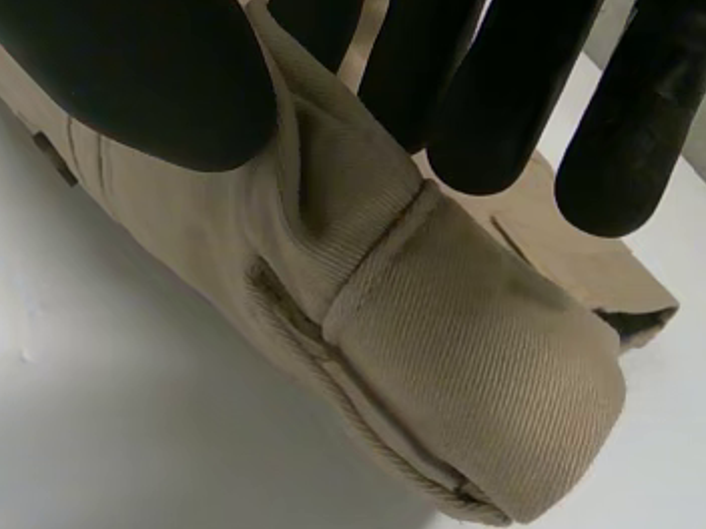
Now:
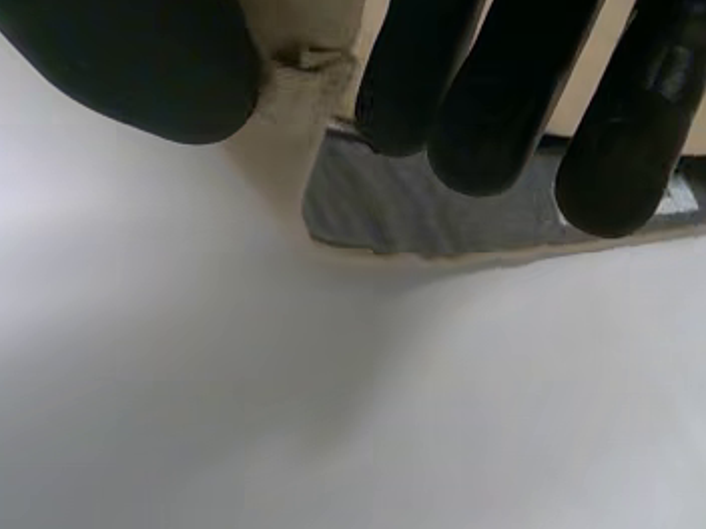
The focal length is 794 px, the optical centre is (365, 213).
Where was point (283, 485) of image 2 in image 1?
out of view
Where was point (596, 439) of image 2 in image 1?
out of view
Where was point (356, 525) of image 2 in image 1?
out of view
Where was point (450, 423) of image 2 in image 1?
out of view
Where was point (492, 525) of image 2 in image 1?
out of view
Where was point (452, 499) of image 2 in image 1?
out of view
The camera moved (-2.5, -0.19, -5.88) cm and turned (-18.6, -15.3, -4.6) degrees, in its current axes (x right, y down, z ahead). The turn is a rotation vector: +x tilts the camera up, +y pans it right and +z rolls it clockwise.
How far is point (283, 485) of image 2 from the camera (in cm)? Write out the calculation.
Match in image 1: out of view, so can't triangulate
Depth by eye ~ 21.8 cm
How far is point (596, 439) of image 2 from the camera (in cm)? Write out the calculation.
Match in image 1: out of view, so can't triangulate
Depth by eye ~ 26.7 cm
